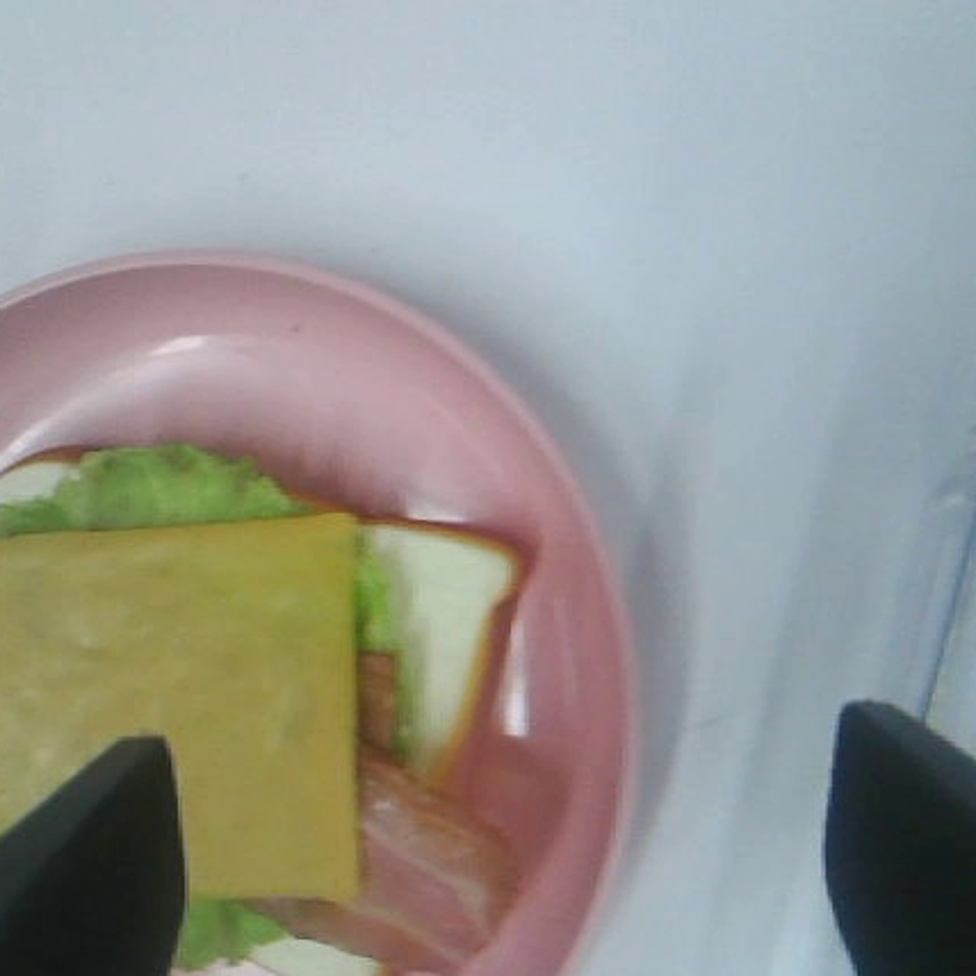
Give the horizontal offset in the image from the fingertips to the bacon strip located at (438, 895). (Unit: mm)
Left 11mm

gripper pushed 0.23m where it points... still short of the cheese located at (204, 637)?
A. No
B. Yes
A.

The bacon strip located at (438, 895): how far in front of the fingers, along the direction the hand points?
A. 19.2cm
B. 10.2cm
B.

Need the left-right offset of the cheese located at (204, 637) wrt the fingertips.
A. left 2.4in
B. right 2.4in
A.

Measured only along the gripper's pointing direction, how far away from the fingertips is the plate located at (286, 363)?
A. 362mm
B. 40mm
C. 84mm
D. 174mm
D.

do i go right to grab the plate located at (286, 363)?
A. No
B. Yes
A.

